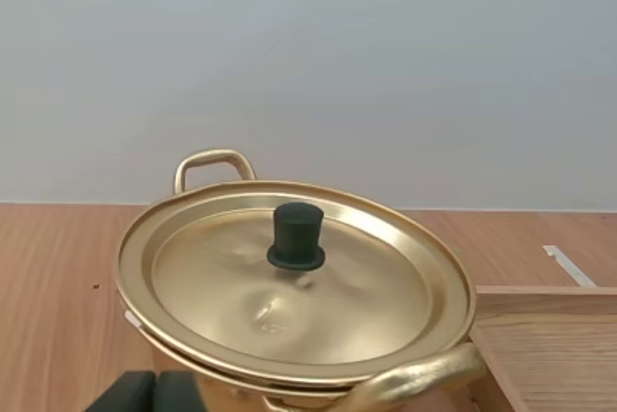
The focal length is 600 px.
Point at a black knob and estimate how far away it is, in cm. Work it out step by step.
Position in the image: (298, 233)
Opposite edges: (294, 269), (299, 202)
Span in the image = √((299 - 294)² + (269 - 202)²) = 67 px
Physical span ≈ 3.2 cm
Distance from the camera = focal length · physical span / span in the image = 600 · 3.2 / 67 = 28.7 cm
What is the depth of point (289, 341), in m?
0.244
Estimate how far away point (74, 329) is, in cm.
35.6
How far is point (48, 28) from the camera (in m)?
0.418
